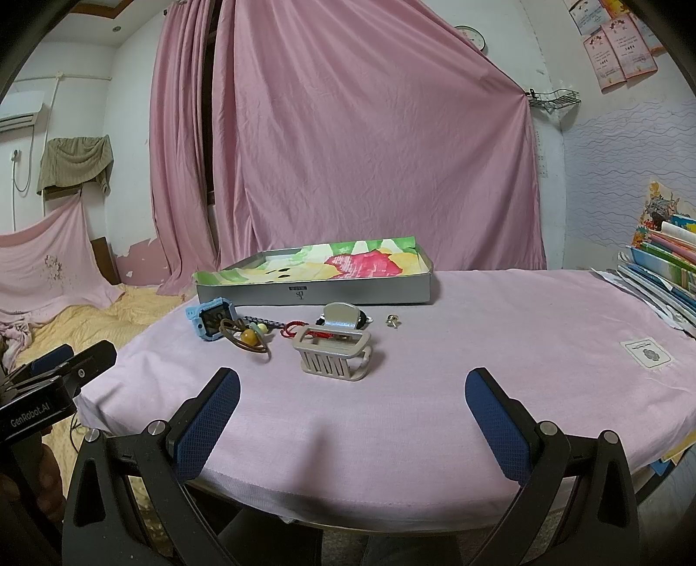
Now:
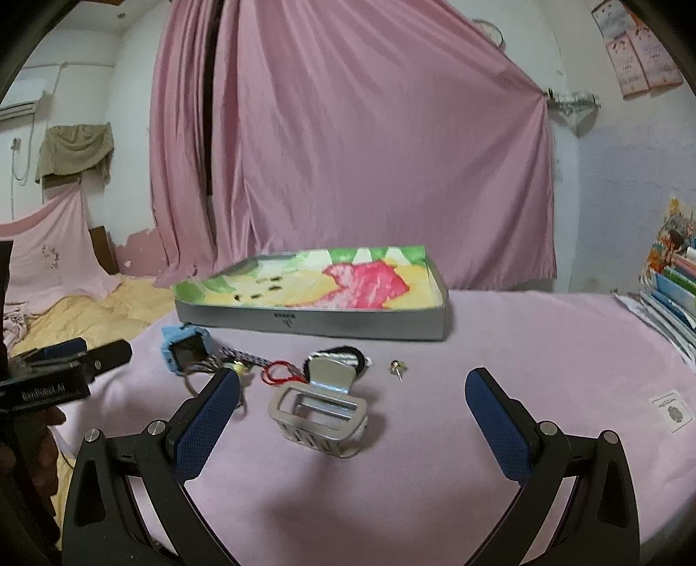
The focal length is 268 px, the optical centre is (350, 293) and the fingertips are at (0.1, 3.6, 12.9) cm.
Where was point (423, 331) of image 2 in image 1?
[413, 296]
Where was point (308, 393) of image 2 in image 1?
[323, 330]
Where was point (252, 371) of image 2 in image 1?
[272, 332]
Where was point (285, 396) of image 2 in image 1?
[305, 335]
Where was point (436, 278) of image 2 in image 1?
[424, 259]
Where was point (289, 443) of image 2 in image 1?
[308, 375]
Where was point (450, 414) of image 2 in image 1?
[437, 350]
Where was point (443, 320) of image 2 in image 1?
[429, 286]
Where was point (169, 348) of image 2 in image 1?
[199, 315]
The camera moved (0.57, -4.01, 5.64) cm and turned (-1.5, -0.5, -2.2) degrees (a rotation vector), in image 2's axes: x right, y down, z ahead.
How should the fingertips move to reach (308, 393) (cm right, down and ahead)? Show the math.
Same point in image 1: (323, 330)
Lens distortion: small
Corrected for the turn = (323, 330) rotated by (1.5, 0.5, 2.2) degrees = (324, 322)
Disparity in y = 322 - 393 = -71 px
Pixels from centre = 322 - 293 = 29 px
Depth = (focal length · move down - pixels from centre · move ahead) / disparity = (268 · (-4.01) - 29 · 5.64) / (-71) = (-1074.68 - 163.56) / (-71) = -1238.24 / (-71) = 17.4 cm
Right of the camera ≈ -2.8 cm
Down from the camera ≈ 6.8 cm
Offset = (right, down, depth) - fingertips = (-2.8, 6.8, 17.4) - (0.1, 3.6, 12.9) = (-2.9, 3.2, 4.5) cm
Between the fingers? no
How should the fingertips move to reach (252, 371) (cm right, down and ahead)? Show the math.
Same point in image 1: (272, 332)
Lens distortion: too large to triangulate
Depth by eye ≈ 22.8 cm
Right of the camera ≈ -9.0 cm
Down from the camera ≈ 7.2 cm
Offset = (right, down, depth) - fingertips = (-9.0, 7.2, 22.8) - (0.1, 3.6, 12.9) = (-9.1, 3.6, 9.9) cm
Between the fingers? no
